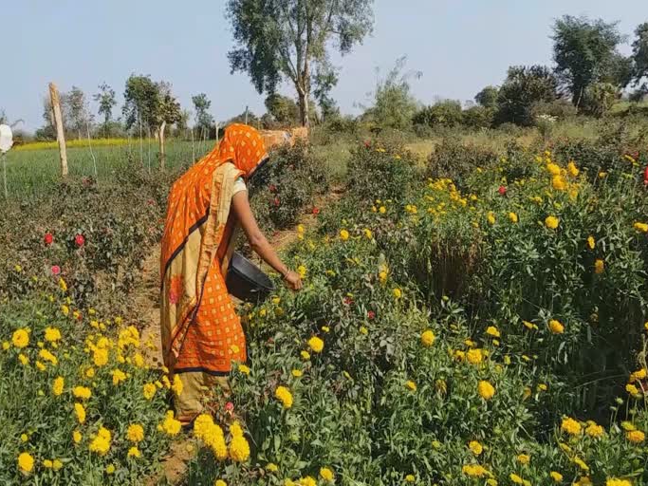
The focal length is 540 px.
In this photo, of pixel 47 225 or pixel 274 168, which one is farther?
pixel 274 168

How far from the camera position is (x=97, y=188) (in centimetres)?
746

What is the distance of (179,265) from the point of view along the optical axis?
268 cm

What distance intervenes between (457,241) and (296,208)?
389 centimetres

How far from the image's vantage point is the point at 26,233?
4972mm

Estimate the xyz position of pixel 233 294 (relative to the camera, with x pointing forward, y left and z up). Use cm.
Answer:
(289, 48, -28)

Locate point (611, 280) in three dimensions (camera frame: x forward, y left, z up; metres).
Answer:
(2.73, -1.46, -0.19)

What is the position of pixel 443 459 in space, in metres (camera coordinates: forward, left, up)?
(2.09, -0.47, -0.84)

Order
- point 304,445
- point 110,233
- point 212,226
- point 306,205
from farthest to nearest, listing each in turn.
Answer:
point 306,205 > point 110,233 > point 212,226 > point 304,445

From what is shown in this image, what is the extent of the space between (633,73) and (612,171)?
40.3 meters

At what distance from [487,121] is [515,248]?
21195mm

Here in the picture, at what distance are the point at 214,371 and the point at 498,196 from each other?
2622mm

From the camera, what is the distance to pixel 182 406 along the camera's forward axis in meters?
2.71

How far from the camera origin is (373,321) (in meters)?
2.71

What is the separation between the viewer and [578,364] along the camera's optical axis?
2750 millimetres

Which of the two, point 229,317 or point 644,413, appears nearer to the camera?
point 644,413

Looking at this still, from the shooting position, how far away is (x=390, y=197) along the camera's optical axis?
6814 mm

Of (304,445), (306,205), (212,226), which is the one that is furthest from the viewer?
(306,205)

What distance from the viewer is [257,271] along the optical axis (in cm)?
290

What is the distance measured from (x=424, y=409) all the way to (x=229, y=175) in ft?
4.59

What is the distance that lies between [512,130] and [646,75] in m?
29.6

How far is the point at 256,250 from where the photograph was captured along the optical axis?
263cm

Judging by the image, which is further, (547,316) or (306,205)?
(306,205)
